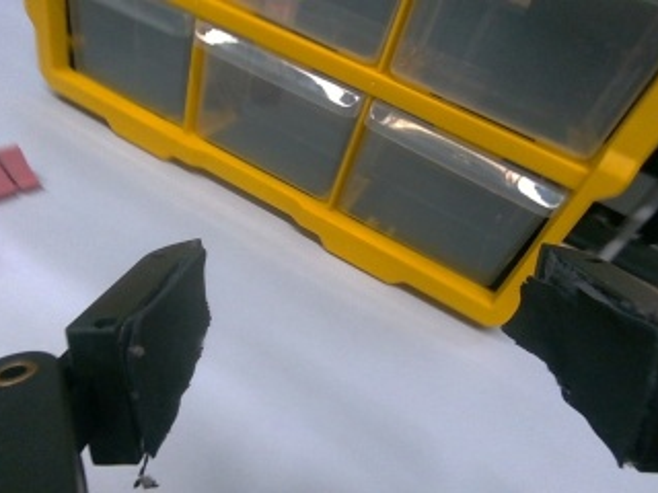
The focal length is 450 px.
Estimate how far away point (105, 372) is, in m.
0.065
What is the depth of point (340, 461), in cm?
19.8
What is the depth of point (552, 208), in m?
0.231
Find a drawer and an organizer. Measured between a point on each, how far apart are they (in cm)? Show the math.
Drawer: pixel (449, 200), depth ≈ 26.3 cm
Organizer: pixel (432, 130), depth ≈ 24.3 cm
Offset across the image ≈ 3.9 cm
Depth offset = 26.3 − 24.3 = 2.0 cm
Total distance = √(offset across the image² + depth offset²) = √(3.9² + 2.0²) = 4.4 cm
